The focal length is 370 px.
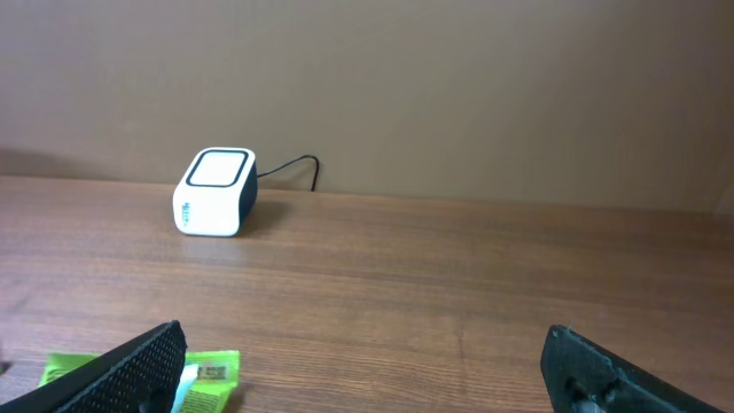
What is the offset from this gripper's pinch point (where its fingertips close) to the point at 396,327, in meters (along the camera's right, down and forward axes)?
(0.031, 0.082, 0.260)

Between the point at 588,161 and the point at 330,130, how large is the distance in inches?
16.16

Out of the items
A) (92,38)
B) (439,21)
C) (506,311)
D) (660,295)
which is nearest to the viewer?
(506,311)

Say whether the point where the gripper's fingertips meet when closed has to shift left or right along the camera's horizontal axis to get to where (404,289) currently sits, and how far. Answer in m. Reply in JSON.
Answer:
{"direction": "right", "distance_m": 0.045}

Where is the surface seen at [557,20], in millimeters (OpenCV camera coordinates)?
(266, -253, 504)

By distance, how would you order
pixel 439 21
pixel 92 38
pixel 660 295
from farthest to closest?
pixel 92 38 > pixel 439 21 > pixel 660 295

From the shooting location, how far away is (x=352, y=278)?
42.3 cm

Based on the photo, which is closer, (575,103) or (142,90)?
(575,103)

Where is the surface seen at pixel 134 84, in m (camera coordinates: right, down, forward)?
(-0.368, -0.195, 0.593)

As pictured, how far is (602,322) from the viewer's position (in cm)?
36.4

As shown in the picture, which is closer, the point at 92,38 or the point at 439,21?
the point at 439,21

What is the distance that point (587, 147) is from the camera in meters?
0.573

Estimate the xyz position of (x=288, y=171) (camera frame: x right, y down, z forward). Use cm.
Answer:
(-12.8, -5.8, 63.5)

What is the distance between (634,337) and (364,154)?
1.381 feet

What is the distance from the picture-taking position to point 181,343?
94 millimetres

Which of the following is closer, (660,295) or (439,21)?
(660,295)

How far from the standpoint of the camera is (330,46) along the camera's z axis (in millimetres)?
544

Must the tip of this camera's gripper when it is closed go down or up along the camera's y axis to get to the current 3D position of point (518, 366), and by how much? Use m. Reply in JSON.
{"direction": "down", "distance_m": 0.103}

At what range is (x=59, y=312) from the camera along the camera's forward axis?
0.363 metres

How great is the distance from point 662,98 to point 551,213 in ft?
0.735

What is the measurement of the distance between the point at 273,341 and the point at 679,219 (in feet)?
2.055

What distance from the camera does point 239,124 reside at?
0.607 metres

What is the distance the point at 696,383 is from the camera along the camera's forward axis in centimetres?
30.4

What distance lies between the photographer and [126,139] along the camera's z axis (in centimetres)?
63.5

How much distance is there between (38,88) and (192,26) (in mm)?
297

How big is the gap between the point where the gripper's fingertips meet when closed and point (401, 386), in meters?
0.232

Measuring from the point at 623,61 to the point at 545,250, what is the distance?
0.294m
